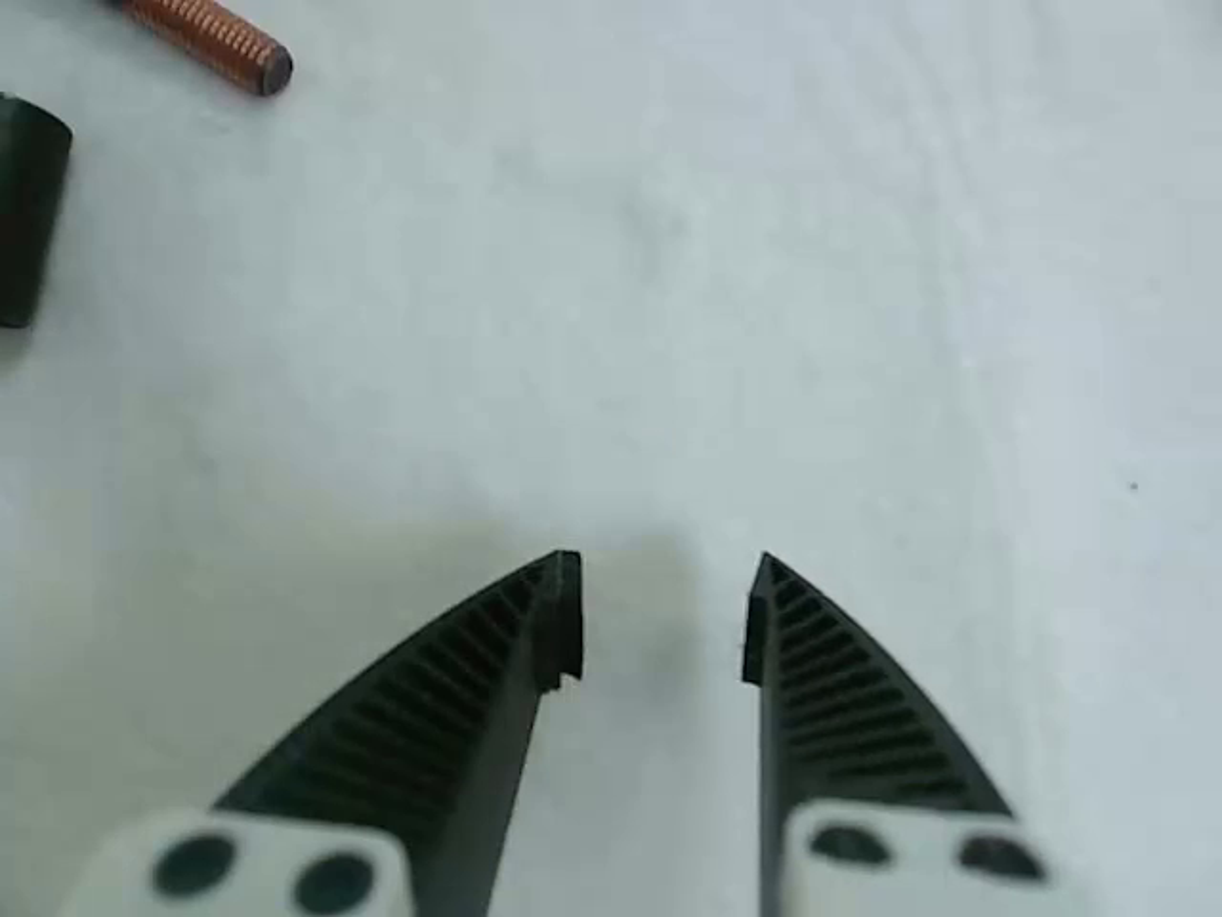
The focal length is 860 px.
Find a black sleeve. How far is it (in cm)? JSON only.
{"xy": [29, 209], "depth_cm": 14.2}
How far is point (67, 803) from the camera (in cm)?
13.7
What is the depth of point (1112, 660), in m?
0.141
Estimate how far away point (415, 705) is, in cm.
9.8
